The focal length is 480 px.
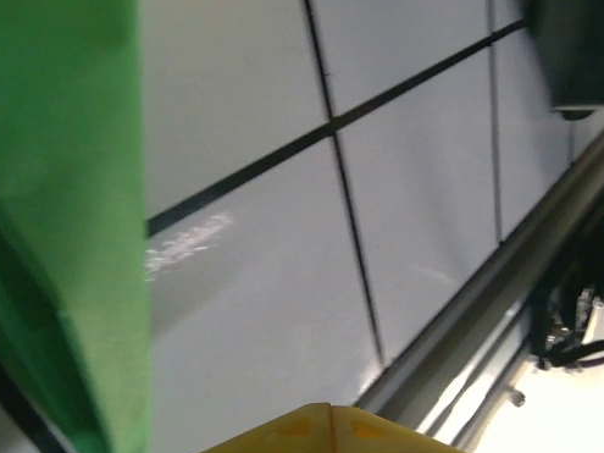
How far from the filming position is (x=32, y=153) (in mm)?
86

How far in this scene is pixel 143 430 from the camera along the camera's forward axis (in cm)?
11.3

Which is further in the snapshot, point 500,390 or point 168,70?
point 500,390

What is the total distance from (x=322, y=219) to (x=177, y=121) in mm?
55

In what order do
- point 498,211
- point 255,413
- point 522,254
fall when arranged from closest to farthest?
point 255,413
point 498,211
point 522,254

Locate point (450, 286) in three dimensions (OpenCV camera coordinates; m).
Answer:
(0.067, 0.027, 0.213)

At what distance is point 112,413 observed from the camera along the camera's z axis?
4.16 inches

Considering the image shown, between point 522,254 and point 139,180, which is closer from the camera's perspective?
point 139,180

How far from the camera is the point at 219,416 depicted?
130mm

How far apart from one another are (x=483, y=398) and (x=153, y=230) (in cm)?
23.8

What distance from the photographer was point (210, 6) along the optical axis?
0.11 meters

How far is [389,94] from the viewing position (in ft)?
0.52

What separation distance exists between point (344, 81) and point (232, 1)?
42mm

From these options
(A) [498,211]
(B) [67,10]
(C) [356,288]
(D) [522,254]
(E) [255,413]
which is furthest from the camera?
(D) [522,254]

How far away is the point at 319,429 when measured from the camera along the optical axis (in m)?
0.08

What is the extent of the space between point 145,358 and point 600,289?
1.099ft

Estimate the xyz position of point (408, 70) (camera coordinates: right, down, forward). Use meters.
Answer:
(0.035, -0.052, 0.162)

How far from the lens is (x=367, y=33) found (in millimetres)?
145

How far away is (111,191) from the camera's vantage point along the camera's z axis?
0.10m

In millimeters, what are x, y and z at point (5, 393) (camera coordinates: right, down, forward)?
(-56, 32, 91)

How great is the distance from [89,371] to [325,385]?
8.3 cm

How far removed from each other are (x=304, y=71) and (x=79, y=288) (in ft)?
0.25
